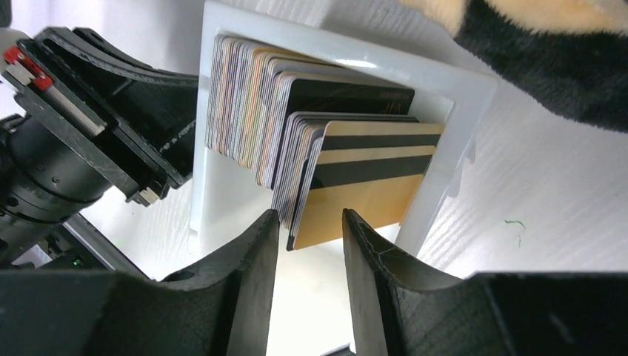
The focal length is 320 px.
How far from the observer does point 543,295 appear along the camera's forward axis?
0.106ft

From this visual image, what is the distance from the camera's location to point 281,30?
13.4 centimetres

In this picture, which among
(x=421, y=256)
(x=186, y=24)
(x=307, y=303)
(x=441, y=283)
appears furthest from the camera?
(x=307, y=303)

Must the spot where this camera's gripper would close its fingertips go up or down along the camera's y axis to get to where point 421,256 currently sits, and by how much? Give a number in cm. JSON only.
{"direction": "down", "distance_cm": 3.5}

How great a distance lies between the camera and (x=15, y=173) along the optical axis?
174mm

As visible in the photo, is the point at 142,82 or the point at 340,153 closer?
the point at 340,153

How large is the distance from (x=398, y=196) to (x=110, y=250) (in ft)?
1.275

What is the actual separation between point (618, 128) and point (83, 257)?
1.707ft

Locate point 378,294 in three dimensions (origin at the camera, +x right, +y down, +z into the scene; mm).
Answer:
(14, 24, 66)

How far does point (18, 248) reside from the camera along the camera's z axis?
0.198 metres

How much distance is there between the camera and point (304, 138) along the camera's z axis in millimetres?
131

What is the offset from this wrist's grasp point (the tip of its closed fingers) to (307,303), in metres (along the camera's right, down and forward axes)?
(-0.003, 0.091, 0.128)

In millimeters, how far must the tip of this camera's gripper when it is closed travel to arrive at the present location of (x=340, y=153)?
34

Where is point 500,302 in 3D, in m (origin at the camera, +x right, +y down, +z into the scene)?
(0.019, 0.012, 0.032)

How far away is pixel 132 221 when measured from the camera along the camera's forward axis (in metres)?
0.357

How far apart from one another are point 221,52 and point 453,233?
168mm

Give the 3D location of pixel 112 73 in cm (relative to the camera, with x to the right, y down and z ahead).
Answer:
(-10.8, -5.7, 17.1)

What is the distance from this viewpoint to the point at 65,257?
1.363 feet

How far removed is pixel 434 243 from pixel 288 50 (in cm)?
15.0

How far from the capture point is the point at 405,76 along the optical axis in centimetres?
12.9

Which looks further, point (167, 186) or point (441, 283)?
point (167, 186)

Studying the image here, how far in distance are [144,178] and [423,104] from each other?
0.541 ft

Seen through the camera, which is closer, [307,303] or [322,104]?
[322,104]

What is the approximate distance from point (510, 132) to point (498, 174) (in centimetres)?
2.4

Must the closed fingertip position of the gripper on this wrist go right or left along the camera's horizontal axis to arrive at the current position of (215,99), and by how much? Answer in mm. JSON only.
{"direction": "left", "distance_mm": 44}

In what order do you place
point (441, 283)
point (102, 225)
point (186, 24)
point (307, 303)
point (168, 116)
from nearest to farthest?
point (441, 283) < point (168, 116) < point (186, 24) < point (307, 303) < point (102, 225)

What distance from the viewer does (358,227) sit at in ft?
0.379
